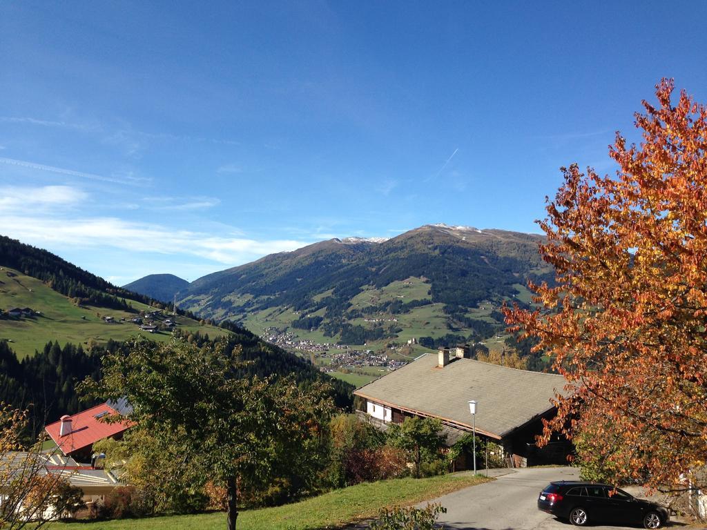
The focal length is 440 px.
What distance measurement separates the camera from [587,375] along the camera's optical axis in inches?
399

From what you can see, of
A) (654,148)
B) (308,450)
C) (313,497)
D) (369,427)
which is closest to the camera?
(654,148)

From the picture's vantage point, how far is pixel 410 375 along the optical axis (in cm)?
4803

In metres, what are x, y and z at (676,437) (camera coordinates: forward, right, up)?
(9.73, 7.08, -3.78)

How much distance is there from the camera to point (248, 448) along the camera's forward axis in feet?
44.9

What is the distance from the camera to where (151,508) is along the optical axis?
27.5 metres

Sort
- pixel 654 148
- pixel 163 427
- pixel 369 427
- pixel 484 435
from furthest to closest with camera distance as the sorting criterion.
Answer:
pixel 369 427 → pixel 484 435 → pixel 163 427 → pixel 654 148

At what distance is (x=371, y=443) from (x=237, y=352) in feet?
70.3

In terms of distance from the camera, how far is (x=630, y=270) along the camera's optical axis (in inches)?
374

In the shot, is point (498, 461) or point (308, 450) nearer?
point (308, 450)

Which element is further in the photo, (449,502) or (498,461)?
(498,461)

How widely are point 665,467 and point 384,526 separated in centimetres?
649

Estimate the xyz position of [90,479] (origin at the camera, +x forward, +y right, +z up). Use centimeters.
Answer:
(3572, -2117, -1723)

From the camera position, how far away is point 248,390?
15.4 metres

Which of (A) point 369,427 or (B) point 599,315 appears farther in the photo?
(A) point 369,427

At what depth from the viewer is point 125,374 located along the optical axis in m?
14.6

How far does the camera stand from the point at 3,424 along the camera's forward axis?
614 inches

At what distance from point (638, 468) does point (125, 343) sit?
53.4 feet

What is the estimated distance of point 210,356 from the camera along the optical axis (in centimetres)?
1583

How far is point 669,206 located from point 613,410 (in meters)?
4.37

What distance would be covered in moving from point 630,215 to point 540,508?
1291cm

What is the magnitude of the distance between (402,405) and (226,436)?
28.5m

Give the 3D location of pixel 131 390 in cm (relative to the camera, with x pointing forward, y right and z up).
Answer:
(1353, -676, -382)
